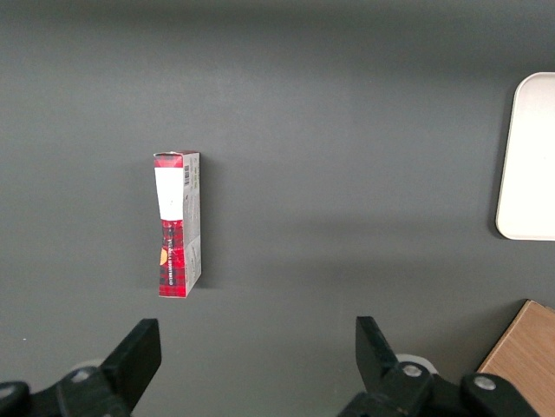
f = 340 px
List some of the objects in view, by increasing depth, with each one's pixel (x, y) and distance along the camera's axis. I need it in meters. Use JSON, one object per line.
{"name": "red and white box", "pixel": [177, 173], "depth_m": 0.428}
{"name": "brown wooden block", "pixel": [525, 354], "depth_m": 0.533}
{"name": "white tray", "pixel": [526, 205], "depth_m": 0.539}

